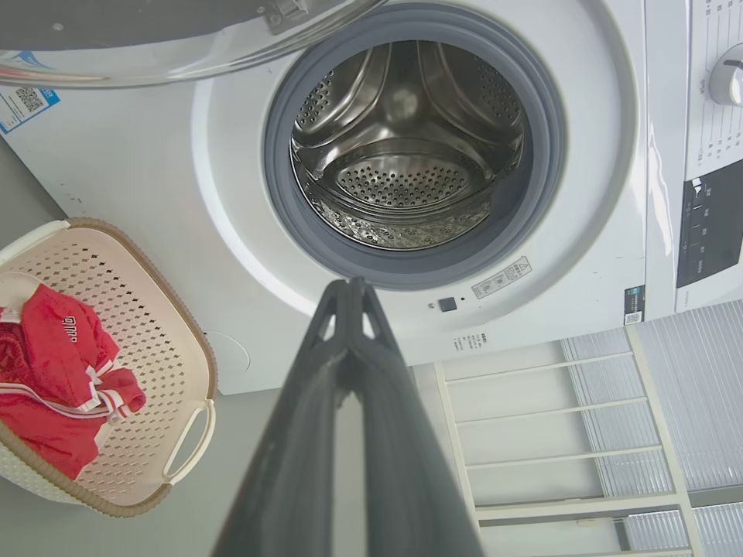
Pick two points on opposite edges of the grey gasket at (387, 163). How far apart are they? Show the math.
True size ≈ 34.6 cm
Opposite edges: (283, 224), (546, 72)
Apparent size = √((546 − 283)² + (224 − 72)²) = 304 px
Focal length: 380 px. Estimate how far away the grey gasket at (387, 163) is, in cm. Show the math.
Depth = focal length × true size / apparent size = 380 × 34.6 / 304 = 43.2 cm
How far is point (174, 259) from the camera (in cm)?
54.5
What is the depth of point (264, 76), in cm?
40.9
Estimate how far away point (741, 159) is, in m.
0.40
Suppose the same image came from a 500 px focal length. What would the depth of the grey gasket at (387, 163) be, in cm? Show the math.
Depth = focal length × true size / apparent size = 500 × 34.6 / 304 = 56.9 cm
